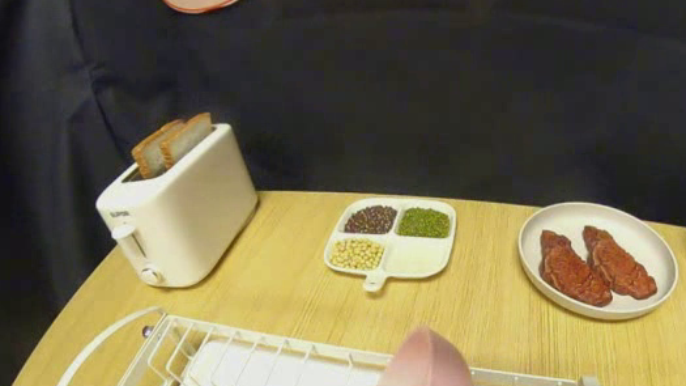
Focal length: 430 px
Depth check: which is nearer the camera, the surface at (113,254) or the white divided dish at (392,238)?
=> The white divided dish at (392,238) is nearer.
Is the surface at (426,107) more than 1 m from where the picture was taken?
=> no
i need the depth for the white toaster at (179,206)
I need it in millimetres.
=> The depth is 463 mm.
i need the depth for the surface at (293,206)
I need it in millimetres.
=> About 632 mm from the camera.
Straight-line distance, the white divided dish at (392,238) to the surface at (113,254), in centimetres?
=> About 45.1 cm apart.
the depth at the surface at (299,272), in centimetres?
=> I'd say 50.2 cm.
